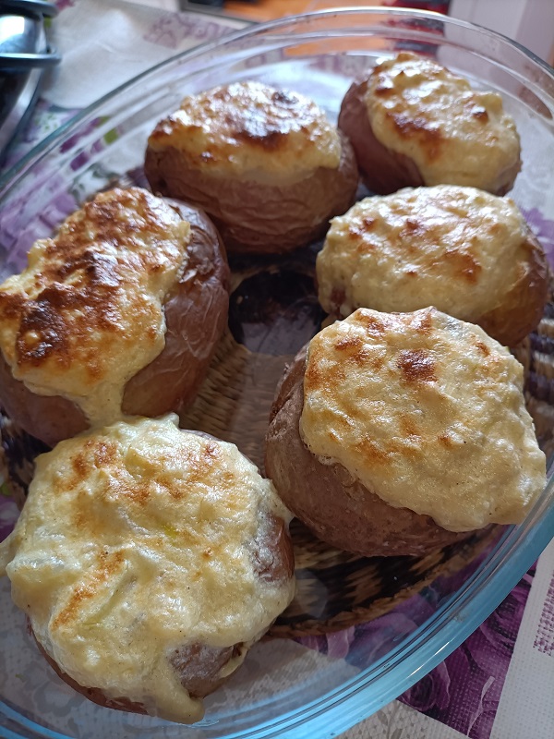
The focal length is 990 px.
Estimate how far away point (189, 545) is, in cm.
29.4
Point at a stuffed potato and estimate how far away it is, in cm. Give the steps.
Location: (254, 165)
Edge pixels: (152, 132), (354, 195)
Span in pixels = sqrt((354 - 152)^2 + (195 - 132)^2) = 212 px
Physical span: about 8.0 cm
Distance = focal length * physical span / span in pixels = 990 * 8.0 / 212 = 37.4 cm
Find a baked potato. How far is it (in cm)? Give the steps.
Location: (403, 433)
Edge pixels: (268, 430), (534, 439)
Span in pixels = sqrt((534 - 268)^2 + (439 - 430)^2) = 266 px
Physical span: about 8.2 cm
Distance = focal length * physical span / span in pixels = 990 * 8.2 / 266 = 30.5 cm
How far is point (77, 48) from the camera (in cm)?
51.6
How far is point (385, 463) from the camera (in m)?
0.296
